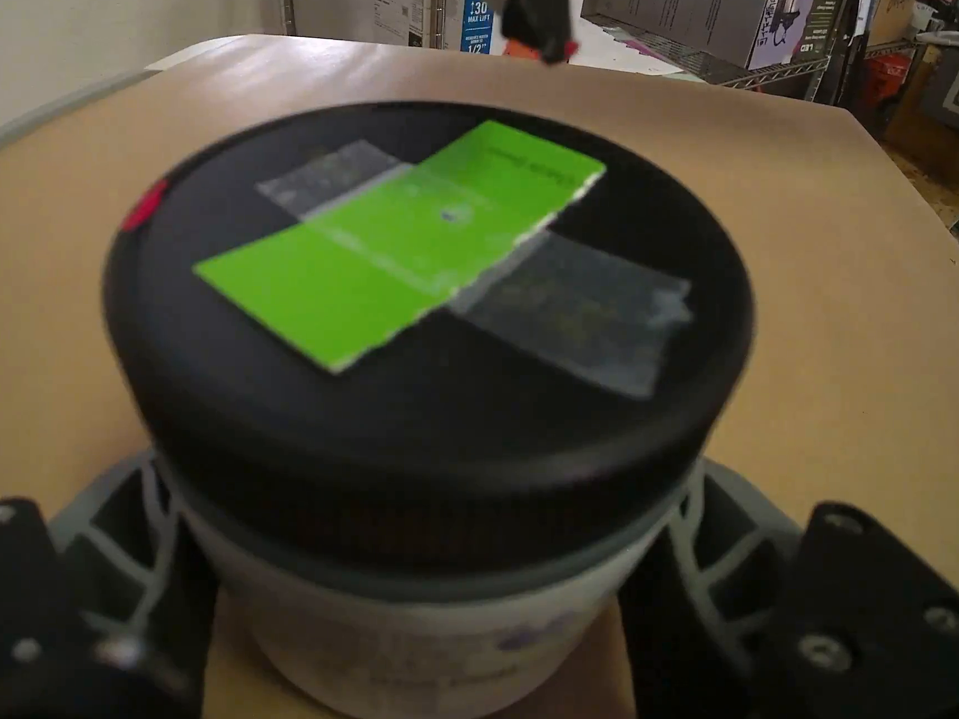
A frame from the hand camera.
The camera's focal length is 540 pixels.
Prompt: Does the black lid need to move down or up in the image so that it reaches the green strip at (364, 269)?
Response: Up

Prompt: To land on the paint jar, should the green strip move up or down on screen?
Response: Down

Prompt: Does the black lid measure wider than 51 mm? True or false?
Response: True

